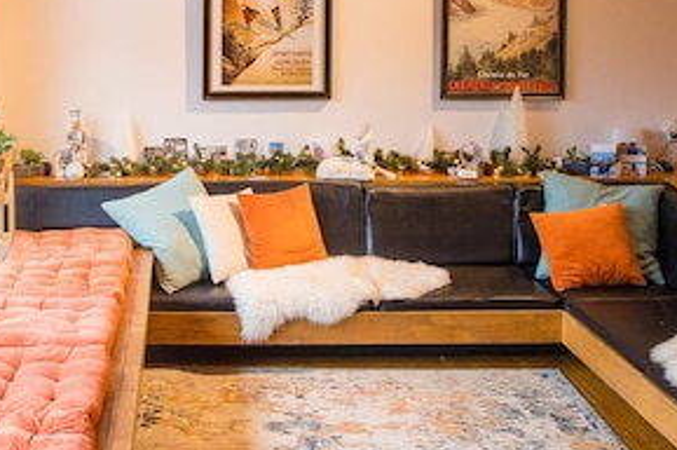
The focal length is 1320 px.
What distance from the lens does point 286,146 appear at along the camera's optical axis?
6.81 meters

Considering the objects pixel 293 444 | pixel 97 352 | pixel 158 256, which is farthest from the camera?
pixel 158 256

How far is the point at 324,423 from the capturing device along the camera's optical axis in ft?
17.2

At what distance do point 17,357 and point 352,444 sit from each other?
139 cm

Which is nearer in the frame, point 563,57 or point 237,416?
point 237,416

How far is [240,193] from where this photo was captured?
6367 millimetres

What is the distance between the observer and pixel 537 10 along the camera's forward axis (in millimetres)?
6684

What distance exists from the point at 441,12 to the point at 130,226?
6.25 ft

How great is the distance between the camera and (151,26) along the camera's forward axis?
672cm

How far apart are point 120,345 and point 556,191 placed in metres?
2.54

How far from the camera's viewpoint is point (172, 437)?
5.07m

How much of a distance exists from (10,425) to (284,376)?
248 cm

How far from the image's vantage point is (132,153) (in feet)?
22.2

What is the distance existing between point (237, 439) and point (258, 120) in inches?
86.6

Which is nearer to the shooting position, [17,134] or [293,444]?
[293,444]

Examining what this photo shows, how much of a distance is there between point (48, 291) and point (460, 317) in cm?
190

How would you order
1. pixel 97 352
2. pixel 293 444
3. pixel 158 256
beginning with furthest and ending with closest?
pixel 158 256
pixel 293 444
pixel 97 352

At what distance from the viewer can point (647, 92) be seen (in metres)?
6.81

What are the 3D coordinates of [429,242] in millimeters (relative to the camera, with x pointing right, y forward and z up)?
(447, 6466, -85)

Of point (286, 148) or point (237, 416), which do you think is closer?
point (237, 416)

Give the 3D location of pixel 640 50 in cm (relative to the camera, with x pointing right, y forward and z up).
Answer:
(158, 677, 91)

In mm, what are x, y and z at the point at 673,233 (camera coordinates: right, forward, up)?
(1555, 6073, -40)

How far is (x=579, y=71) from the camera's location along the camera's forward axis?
6.77 m
